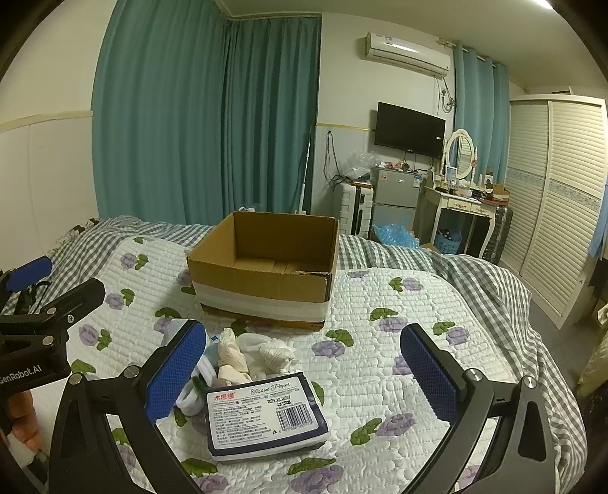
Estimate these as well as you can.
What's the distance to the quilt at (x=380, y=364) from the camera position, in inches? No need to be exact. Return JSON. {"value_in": 11}
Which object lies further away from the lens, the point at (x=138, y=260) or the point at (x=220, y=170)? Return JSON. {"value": "point at (x=220, y=170)"}
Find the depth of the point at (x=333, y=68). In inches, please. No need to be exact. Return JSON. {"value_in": 67}
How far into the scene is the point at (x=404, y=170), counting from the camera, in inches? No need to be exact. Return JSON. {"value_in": 71}
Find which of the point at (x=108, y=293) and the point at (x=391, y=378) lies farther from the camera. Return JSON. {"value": "point at (x=108, y=293)"}
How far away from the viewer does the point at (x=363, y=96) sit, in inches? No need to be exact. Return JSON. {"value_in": 70}
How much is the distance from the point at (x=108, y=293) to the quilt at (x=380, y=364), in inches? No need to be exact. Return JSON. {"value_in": 20}
